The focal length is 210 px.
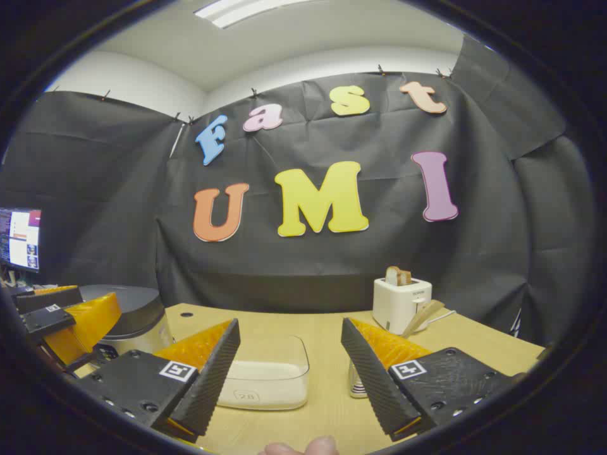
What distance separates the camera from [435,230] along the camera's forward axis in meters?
0.67

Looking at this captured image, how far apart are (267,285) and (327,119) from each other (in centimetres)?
94.3

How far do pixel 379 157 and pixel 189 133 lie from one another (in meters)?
1.32

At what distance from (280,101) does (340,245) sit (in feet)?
3.33

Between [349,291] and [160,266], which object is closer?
[349,291]

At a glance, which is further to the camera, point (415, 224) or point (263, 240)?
point (263, 240)

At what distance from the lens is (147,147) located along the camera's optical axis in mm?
993

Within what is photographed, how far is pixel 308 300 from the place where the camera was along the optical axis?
0.79m

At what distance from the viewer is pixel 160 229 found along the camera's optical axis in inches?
41.63

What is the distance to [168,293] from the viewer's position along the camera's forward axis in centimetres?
98.8

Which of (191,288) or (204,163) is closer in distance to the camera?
(191,288)

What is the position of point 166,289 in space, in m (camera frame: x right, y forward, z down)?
(-0.815, 0.992, 0.406)

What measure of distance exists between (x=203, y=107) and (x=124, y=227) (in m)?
2.17

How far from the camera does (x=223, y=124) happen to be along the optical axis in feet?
3.75

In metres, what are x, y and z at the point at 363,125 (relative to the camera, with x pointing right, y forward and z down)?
(0.290, 0.845, -0.548)

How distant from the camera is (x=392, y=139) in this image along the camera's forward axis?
2.578ft

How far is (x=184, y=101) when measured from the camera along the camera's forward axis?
172.6cm
